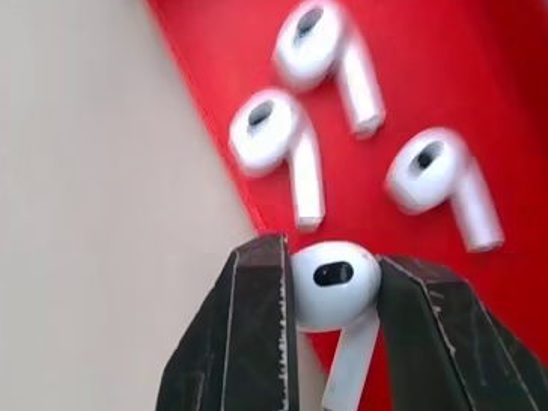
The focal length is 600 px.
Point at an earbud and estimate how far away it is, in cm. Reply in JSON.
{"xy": [318, 41], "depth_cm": 12.7}
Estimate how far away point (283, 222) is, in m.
0.135
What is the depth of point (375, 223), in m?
0.133
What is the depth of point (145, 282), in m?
0.134
